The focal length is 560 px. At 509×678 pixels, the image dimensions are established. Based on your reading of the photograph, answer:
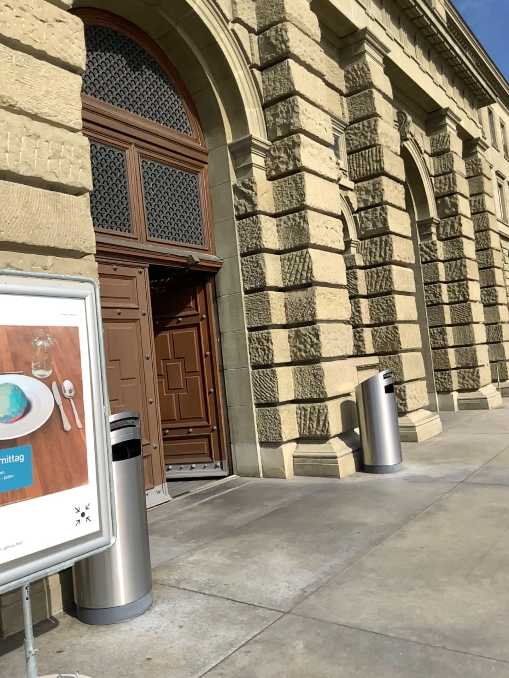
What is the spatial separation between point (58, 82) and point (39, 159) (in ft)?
2.39

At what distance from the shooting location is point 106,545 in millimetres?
2926

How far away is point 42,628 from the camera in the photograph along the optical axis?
3.34 metres

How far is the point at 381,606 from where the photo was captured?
3.35 m

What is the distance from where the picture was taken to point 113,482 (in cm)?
296

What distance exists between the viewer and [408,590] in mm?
3500

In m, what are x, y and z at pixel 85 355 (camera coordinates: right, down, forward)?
(-0.86, 0.12, 2.88)

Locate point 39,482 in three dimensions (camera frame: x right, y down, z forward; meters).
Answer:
(-1.00, 0.70, 2.63)

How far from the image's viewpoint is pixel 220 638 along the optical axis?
10.1 feet

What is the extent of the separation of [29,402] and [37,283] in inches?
23.1

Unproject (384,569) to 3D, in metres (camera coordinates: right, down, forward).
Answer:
(0.89, 1.62, 3.83)

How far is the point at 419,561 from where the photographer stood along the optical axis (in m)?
3.86

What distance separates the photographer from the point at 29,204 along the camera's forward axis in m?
4.05

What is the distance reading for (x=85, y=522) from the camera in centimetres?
280
